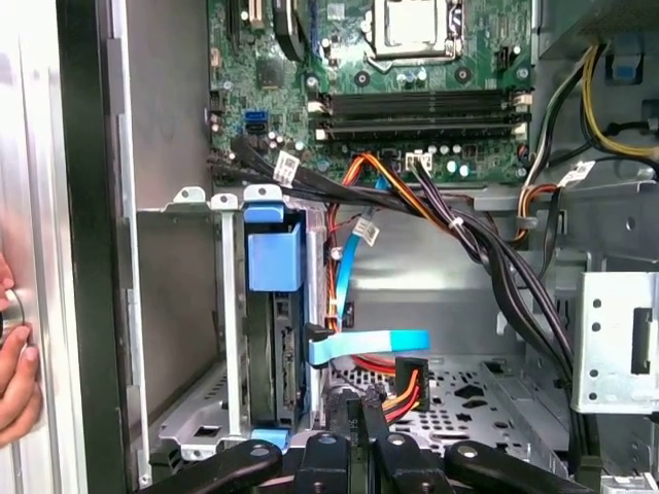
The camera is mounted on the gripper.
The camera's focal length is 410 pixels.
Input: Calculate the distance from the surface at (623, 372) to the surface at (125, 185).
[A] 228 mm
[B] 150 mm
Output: [A]
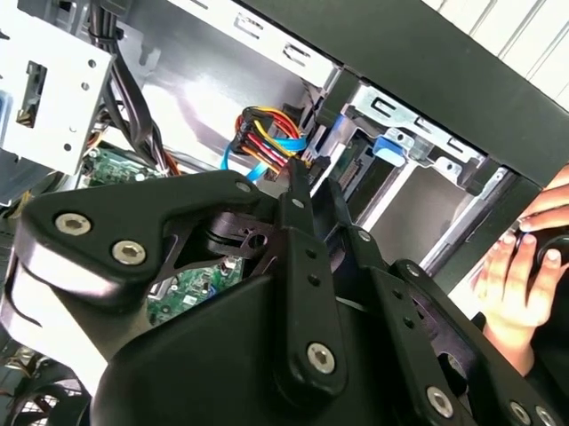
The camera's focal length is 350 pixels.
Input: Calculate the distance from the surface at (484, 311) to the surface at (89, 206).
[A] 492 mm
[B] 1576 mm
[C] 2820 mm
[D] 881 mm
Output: [A]
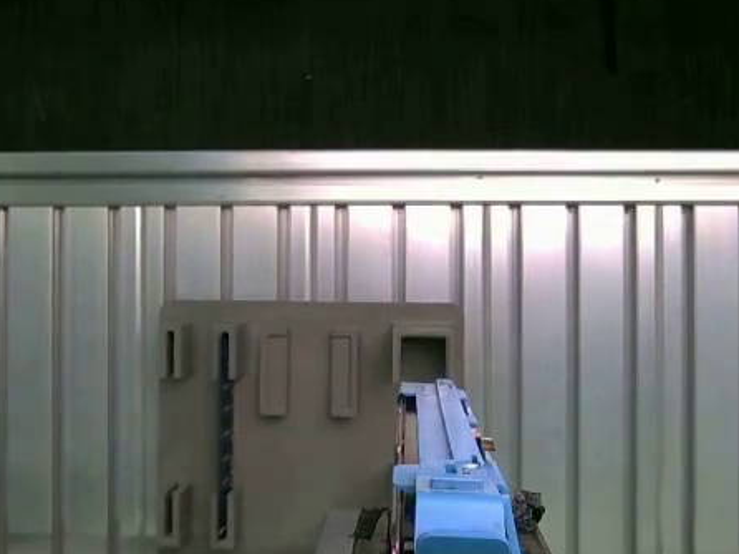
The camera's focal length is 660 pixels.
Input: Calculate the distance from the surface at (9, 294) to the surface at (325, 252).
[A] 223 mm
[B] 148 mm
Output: [A]
